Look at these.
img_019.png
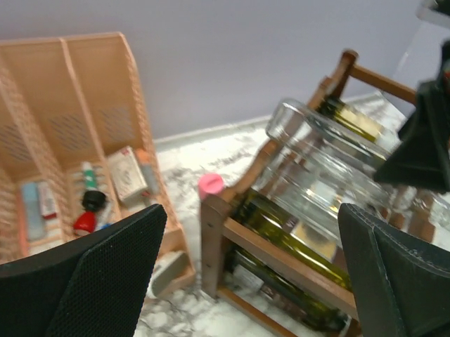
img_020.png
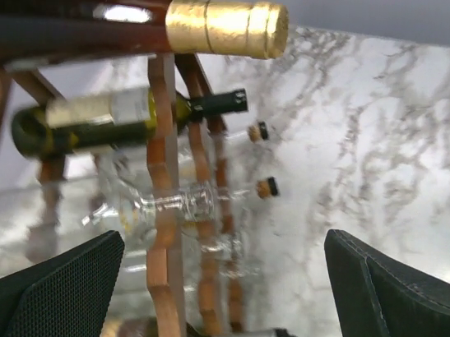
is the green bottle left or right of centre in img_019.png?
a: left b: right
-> b
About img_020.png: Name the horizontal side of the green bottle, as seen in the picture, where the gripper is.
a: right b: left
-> a
